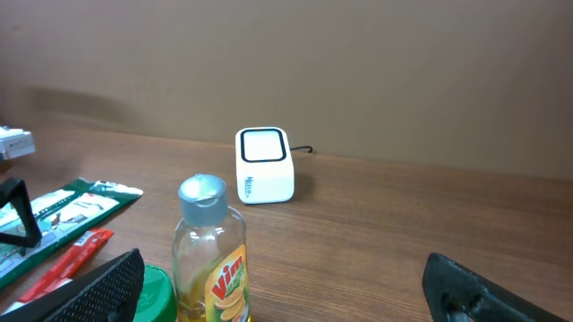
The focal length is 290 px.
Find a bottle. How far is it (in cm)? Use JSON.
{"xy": [209, 246], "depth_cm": 19.8}
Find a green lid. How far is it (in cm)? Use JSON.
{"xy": [158, 300], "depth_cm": 20.6}
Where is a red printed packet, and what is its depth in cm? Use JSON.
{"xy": [94, 237], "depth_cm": 37.5}
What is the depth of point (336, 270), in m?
0.341
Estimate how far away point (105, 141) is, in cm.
70.7
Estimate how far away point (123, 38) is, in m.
0.647
